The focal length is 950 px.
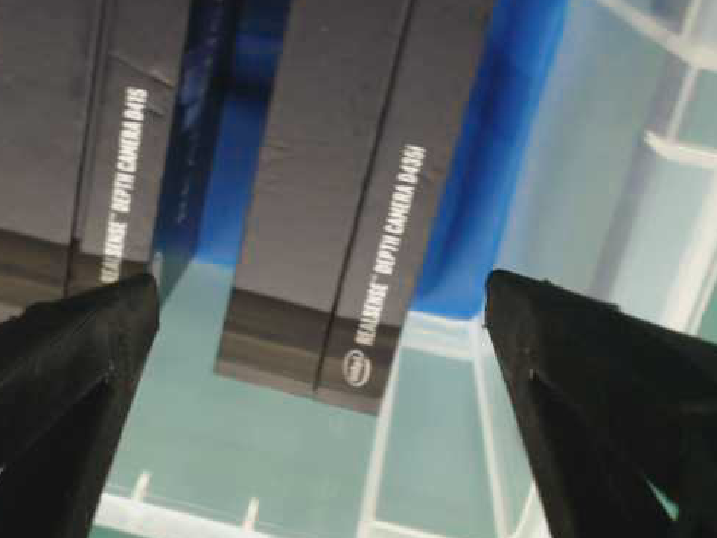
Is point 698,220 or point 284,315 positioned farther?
point 284,315

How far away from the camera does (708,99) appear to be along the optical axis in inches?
7.88

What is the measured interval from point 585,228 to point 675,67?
2.39 inches

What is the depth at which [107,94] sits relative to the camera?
266 mm

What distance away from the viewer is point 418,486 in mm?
286

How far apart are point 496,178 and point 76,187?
15.1 cm

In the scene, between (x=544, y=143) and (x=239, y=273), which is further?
(x=544, y=143)

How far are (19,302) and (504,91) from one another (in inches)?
6.95

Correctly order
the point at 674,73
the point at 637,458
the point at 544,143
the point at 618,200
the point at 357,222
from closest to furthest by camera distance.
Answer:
1. the point at 637,458
2. the point at 674,73
3. the point at 618,200
4. the point at 357,222
5. the point at 544,143

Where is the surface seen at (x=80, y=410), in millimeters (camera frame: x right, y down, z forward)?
(-39, 20, 131)

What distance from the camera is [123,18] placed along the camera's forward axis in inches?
10.20

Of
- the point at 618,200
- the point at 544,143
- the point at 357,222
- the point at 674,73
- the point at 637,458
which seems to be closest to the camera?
the point at 637,458

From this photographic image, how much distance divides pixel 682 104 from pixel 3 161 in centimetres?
18.7

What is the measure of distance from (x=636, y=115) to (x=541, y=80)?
0.342 ft

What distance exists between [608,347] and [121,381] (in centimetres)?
7.3

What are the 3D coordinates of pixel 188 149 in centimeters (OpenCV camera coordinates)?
(-5.5, -3.9, 30.5)

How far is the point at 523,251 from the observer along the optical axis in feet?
1.069

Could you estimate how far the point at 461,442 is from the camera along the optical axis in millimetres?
312

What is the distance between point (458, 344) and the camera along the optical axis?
0.373 metres

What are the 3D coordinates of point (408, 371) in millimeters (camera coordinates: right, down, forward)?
(18, 37, 347)

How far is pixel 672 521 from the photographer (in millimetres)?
120

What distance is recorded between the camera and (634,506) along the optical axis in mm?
122

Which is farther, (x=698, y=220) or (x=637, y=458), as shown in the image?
(x=698, y=220)
